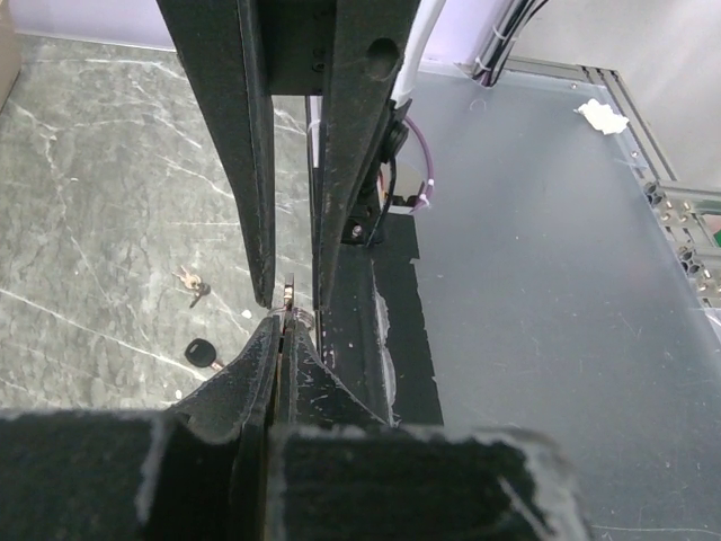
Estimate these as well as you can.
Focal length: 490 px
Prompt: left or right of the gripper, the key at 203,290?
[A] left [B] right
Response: A

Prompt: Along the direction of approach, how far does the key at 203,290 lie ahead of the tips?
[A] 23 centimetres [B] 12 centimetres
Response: A

